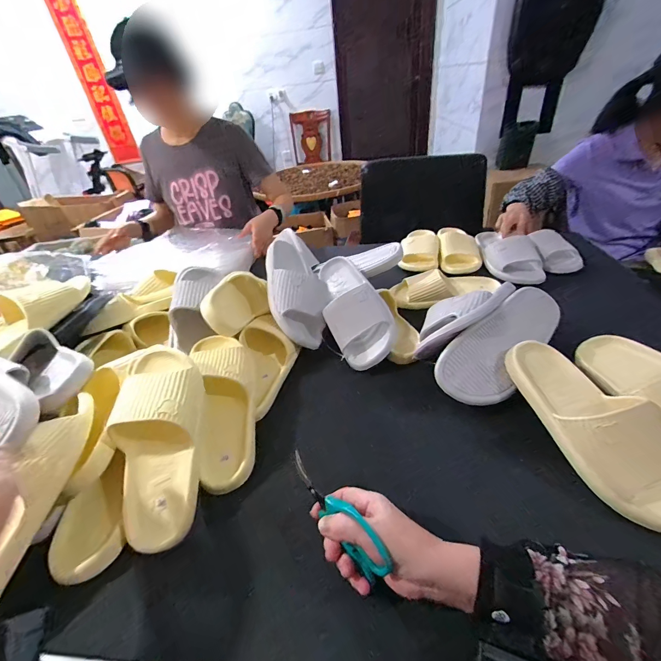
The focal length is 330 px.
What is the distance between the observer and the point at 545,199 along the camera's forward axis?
1.194 metres

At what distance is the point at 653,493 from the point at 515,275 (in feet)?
1.800

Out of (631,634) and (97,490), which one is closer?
(631,634)

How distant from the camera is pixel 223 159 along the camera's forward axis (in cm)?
123.0

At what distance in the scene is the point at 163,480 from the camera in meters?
0.412

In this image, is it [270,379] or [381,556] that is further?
[270,379]

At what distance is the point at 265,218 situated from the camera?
1.093 m

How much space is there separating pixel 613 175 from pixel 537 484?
3.858 ft

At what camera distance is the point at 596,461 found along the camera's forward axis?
0.382 meters

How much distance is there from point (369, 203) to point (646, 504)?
55.19 inches

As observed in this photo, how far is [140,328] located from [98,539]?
394 mm

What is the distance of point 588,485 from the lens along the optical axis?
392 mm

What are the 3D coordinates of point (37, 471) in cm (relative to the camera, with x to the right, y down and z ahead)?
(-31.8, 15.2, 36.6)

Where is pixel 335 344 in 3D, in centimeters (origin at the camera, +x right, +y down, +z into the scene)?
(1.0, 2.6, 61.9)

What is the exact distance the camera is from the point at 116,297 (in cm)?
72.4

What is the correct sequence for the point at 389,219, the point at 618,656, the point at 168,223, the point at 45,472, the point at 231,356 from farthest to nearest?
the point at 389,219 > the point at 168,223 > the point at 231,356 > the point at 45,472 > the point at 618,656

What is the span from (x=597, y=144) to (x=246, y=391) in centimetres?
139.0

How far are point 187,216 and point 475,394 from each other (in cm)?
115.6

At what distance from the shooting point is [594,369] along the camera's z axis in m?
0.518

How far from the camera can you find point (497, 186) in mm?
2460

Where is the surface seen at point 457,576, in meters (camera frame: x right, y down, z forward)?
(0.110, 0.213, 0.292)

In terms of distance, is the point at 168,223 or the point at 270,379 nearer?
the point at 270,379

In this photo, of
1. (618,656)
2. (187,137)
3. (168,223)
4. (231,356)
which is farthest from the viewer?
(168,223)
